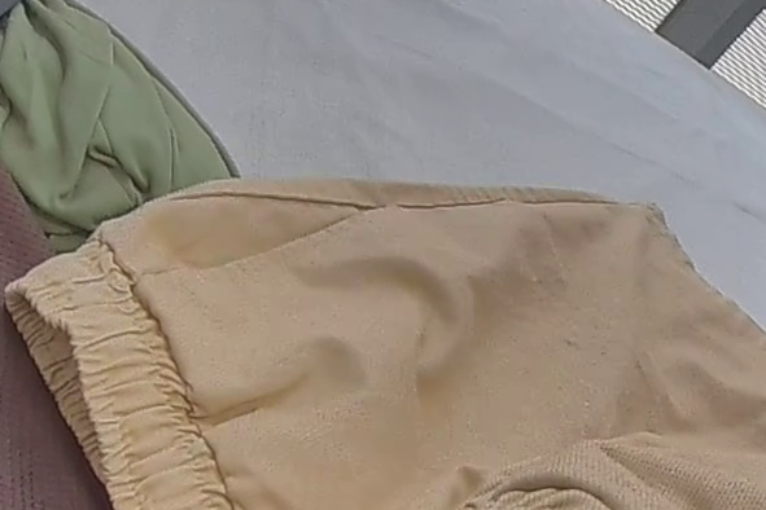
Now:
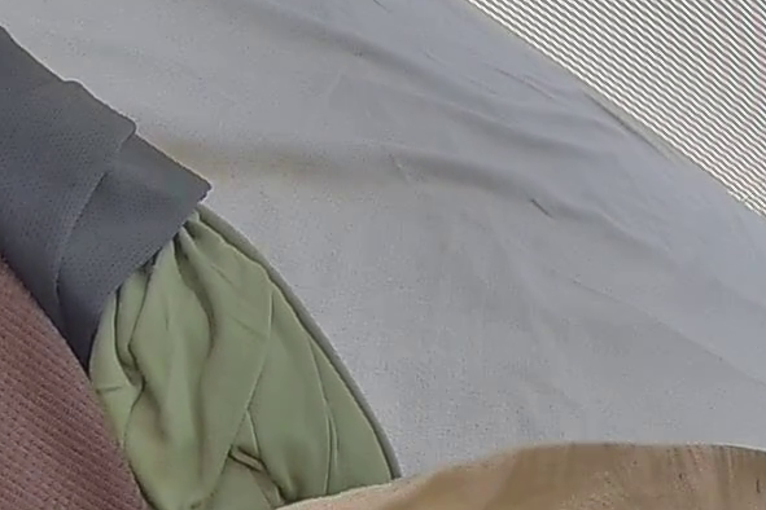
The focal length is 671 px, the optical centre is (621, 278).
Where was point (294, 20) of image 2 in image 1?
out of view
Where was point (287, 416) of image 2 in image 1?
[133, 122]
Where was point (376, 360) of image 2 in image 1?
[214, 102]
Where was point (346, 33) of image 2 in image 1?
out of view
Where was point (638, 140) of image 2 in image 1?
out of view
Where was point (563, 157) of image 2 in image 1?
out of view
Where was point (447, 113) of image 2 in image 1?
out of view
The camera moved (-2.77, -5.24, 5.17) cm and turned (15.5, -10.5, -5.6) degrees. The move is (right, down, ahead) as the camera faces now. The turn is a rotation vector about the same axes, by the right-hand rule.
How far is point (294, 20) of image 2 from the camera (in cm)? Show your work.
In image 1: out of view, so can't triangulate
Estimated depth ≈ 47.4 cm
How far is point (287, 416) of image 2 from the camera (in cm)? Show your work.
In image 1: (133, 122)
Lens distortion: too large to triangulate
Estimated depth ≈ 19.3 cm
